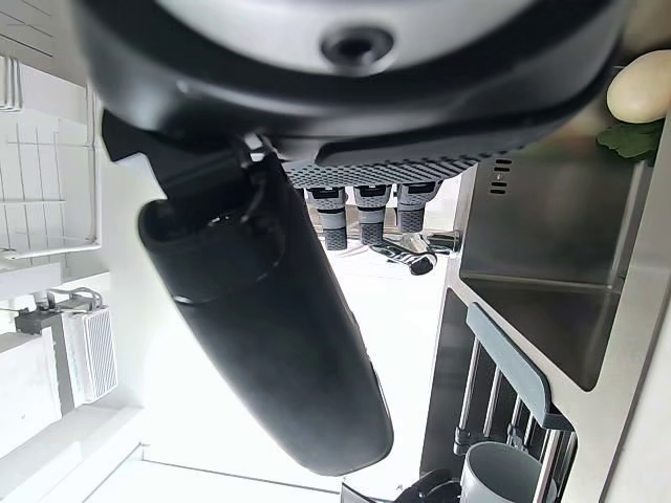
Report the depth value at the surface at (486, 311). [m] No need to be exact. Around 0.32 metres.
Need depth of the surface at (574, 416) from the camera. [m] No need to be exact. The surface at (574, 416) sits about 0.18 metres away.
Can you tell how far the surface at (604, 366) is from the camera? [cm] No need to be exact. 16 centimetres.
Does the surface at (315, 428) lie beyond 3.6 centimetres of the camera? Yes.
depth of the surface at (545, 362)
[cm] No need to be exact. Maybe 22 centimetres.
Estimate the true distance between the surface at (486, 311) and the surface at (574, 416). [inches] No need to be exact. The distance is about 6 inches.
